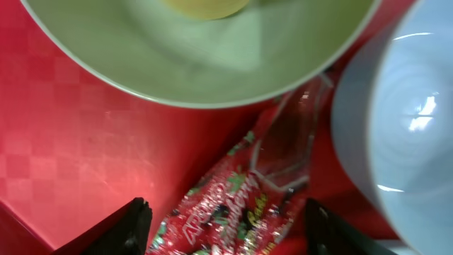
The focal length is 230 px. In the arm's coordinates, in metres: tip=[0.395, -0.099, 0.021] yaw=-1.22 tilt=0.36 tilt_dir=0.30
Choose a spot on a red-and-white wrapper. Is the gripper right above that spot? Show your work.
Red-and-white wrapper: pixel (233, 205)
Where the gripper would land: (224, 188)
Gap right in the image ≈ 0.005 m
Gap up in the image ≈ -0.010 m
Image right, in the arm's axes = (cos(yaw), sin(yaw)) = (cos(-1.22), sin(-1.22)) = (0.344, -0.939)
Image up, in the arm's axes = (-sin(yaw), cos(yaw)) = (0.939, 0.344)
Move = gap right * image right + gap up * image up = 0.005 * (0.344, -0.939) + (-0.010) * (0.939, 0.344) = (-0.008, -0.008) m
Goal = tip + move = (0.395, -0.099) + (-0.008, -0.008) = (0.387, -0.107) m
Length of the move = sqrt((-0.008)^2 + (-0.008)^2) = 0.011 m
Lined up (within 0.02 m)? 0.011 < 0.02, so yes
